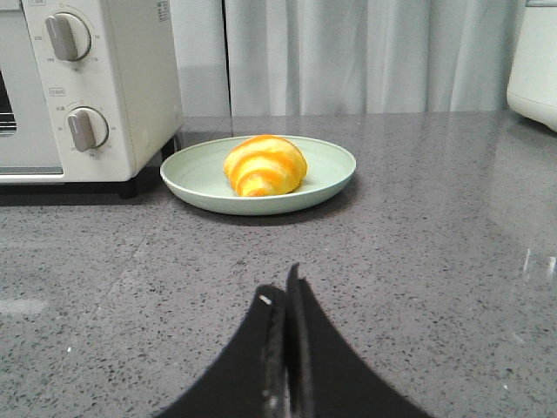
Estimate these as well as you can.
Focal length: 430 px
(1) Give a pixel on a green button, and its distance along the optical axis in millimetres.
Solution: I don't see any green button in this image.
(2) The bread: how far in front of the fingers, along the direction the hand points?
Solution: 280 mm
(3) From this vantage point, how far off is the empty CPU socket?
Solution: No empty CPU socket in view, so I can't say.
